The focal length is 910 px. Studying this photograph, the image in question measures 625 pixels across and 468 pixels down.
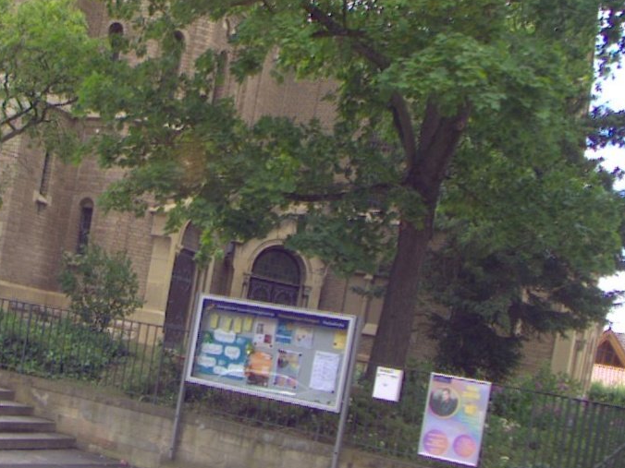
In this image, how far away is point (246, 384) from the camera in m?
10.9

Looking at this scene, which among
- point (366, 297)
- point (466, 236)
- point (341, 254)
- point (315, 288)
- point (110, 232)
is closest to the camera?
point (341, 254)

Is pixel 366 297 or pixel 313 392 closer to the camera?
pixel 313 392

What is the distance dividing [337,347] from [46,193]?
1132 cm

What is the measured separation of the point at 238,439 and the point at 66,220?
10.8 meters

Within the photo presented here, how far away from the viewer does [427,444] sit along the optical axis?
10.1 m

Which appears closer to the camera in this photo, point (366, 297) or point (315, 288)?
point (366, 297)

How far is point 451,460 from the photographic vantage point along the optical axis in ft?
32.6

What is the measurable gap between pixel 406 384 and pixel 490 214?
255cm

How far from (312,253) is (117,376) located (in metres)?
4.15

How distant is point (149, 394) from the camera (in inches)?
471

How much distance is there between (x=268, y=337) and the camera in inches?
429

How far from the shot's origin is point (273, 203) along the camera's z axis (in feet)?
31.8

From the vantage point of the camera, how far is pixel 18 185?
60.6 ft

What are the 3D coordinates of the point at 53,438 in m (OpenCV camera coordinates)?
(-3.27, 2.48, 11.11)

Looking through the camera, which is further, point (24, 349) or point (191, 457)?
point (24, 349)

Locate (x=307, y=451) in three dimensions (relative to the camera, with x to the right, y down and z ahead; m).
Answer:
(-0.05, 2.40, 10.45)

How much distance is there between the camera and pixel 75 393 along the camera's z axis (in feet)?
38.5

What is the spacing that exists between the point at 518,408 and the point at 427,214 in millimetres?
2783

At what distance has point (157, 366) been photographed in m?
12.0

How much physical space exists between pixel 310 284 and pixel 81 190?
31.6 feet

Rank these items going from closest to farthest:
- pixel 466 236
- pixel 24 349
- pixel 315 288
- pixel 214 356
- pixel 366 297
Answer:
pixel 214 356
pixel 24 349
pixel 466 236
pixel 366 297
pixel 315 288

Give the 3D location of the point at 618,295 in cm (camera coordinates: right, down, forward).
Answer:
(667, 141, 2195)
